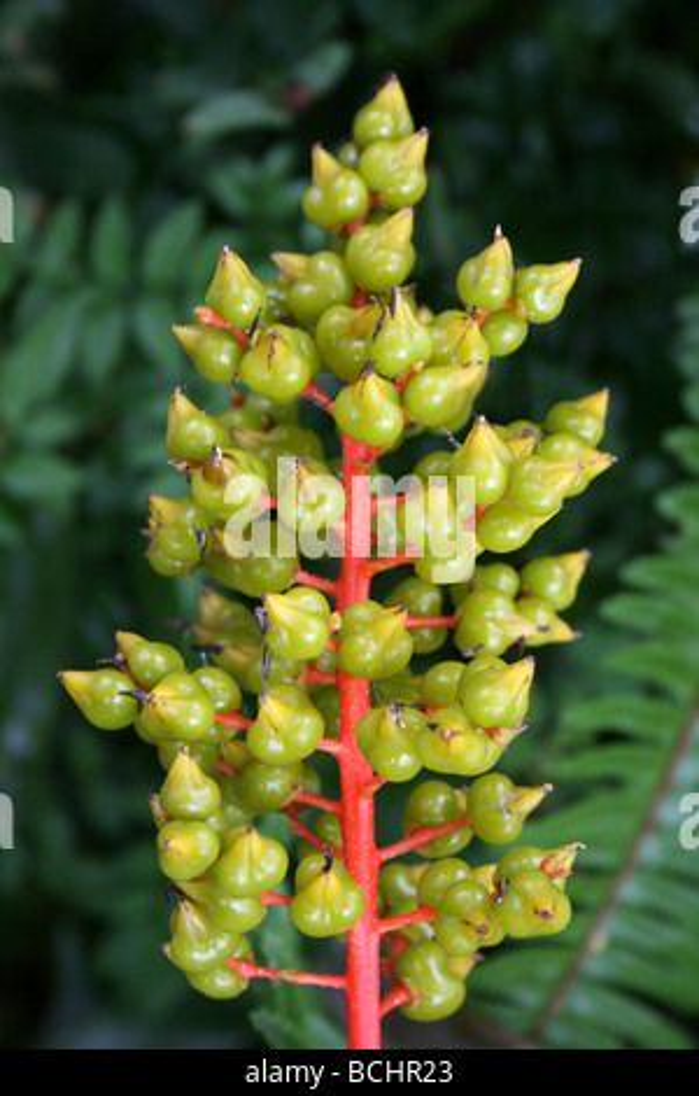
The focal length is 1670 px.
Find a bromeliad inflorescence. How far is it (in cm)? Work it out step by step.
Location: (341, 602)
Opposite edges: (348, 1043), (390, 78)
Span in the image = √((390 − 348)² + (1043 − 78)²) = 966 px
True span ≈ 14.7 cm
Depth = focal length × true span ÷ span in the image = 1670 × 14.7 ÷ 966 = 25.4 cm
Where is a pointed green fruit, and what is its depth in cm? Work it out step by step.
Location: (483, 462)
Opposite edges: (478, 416), (490, 504)
Span in the image = √((490 − 478)² + (504 − 416)²) = 89 px
True span ≈ 1.3 cm
Depth = focal length × true span ÷ span in the image = 1670 × 1.3 ÷ 89 = 24.4 cm
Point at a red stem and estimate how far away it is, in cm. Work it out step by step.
Location: (359, 770)
Opposite edges: (350, 439), (364, 1045)
Span in the image = √((364 − 350)² + (1045 − 439)²) = 606 px
True span ≈ 9.5 cm
Depth = focal length × true span ÷ span in the image = 1670 × 9.5 ÷ 606 = 26.2 cm
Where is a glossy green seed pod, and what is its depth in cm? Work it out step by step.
Location: (399, 339)
Opposite edges: (392, 378), (406, 294)
Span in the image = √((406 − 392)² + (378 − 294)²) = 85 px
True span ≈ 1.2 cm
Depth = focal length × true span ÷ span in the image = 1670 × 1.2 ÷ 85 = 23.6 cm
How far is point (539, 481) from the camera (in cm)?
24.5
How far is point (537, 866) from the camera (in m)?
0.25
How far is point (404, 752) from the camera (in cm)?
24.6
